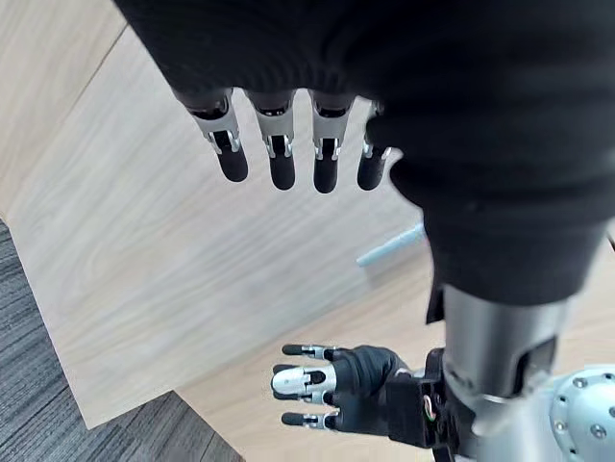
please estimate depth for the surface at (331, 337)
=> 53 cm
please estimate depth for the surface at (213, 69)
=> 7 cm
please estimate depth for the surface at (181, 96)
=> 8 cm
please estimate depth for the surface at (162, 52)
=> 6 cm
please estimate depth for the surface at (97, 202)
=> 43 cm
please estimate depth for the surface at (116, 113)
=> 38 cm
